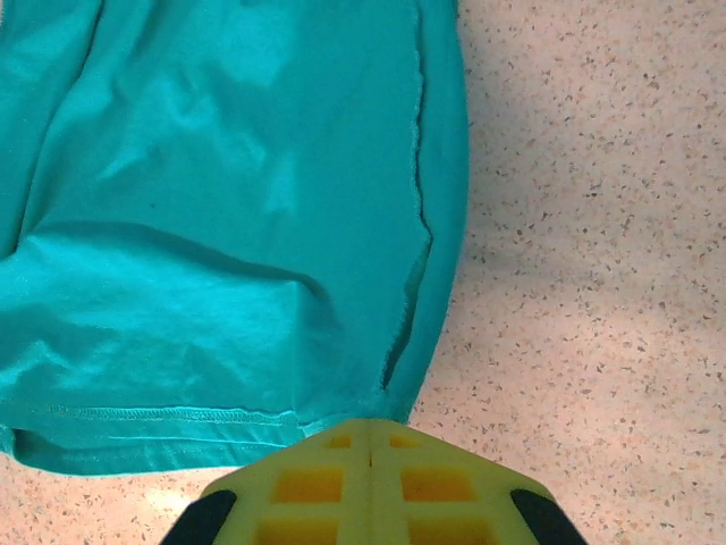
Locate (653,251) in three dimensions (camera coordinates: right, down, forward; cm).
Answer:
(14.7, -1.3, 22.3)

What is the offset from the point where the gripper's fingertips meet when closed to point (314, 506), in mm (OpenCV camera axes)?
(-8, -3, -32)

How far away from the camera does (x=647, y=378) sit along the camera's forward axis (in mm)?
214

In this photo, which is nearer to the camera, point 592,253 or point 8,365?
point 592,253

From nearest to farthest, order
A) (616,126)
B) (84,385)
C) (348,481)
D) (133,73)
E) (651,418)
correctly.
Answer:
1. (348,481)
2. (651,418)
3. (616,126)
4. (84,385)
5. (133,73)

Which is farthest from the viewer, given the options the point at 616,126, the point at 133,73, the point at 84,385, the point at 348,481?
the point at 133,73

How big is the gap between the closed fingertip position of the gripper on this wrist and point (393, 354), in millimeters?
145

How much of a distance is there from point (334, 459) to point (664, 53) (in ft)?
0.917

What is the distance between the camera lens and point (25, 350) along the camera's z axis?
0.282 m

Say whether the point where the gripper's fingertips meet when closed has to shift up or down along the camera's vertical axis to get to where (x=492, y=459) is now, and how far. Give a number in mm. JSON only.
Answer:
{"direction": "down", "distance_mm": 57}

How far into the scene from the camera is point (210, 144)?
284 millimetres

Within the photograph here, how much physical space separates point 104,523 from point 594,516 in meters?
0.269

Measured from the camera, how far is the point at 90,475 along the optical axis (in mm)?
265

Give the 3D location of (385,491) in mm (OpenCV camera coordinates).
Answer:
(3, 32, 65)

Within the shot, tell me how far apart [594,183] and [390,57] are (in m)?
0.140

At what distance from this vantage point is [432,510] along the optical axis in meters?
0.060

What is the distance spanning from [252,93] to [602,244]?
0.226 m

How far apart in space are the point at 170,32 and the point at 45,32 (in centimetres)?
9.5

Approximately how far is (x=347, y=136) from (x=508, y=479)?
23.3cm

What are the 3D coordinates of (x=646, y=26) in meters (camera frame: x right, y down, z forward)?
(0.155, -0.138, 0.243)

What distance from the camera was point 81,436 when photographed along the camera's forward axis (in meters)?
0.271

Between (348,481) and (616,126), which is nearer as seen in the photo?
(348,481)

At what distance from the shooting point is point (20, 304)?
0.930 feet

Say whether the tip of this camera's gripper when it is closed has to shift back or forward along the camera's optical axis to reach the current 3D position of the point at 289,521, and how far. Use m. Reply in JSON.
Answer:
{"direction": "back", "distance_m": 0.034}

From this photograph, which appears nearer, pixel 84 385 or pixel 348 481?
pixel 348 481

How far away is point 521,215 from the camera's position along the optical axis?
0.240 meters

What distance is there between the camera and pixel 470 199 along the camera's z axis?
9.74 inches
